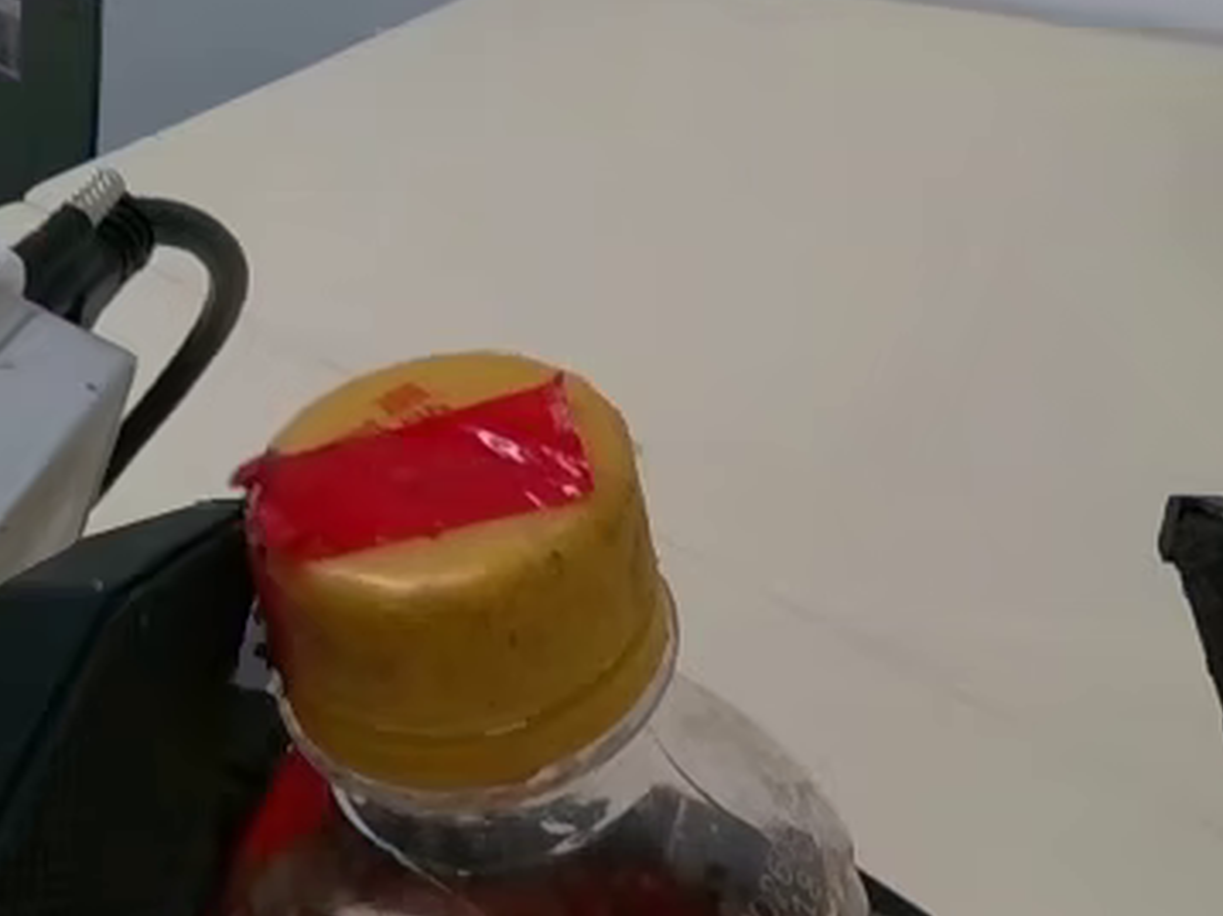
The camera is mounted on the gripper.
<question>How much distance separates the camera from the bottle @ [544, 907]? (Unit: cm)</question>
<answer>It's about 10.8cm away.</answer>
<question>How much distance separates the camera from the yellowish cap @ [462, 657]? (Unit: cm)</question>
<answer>It's about 8.5cm away.</answer>
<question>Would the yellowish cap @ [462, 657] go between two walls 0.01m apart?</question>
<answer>Nope</answer>
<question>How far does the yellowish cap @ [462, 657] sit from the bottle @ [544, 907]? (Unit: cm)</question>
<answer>The distance is about 3.4cm.</answer>
